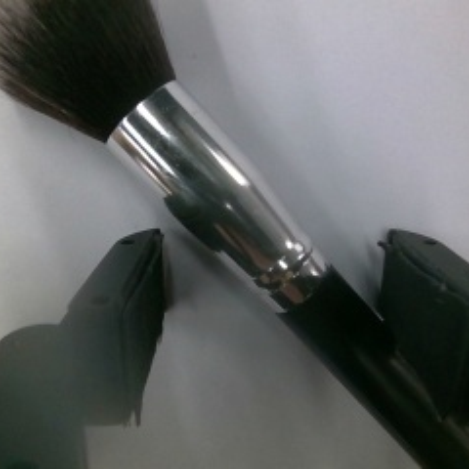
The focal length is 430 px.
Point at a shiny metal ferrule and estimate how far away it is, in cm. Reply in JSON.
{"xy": [165, 137], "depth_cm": 7.9}
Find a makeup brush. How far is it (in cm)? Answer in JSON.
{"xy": [71, 53], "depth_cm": 7.2}
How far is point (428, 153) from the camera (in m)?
0.098
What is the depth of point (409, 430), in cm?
8.4
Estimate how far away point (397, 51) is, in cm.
9.4
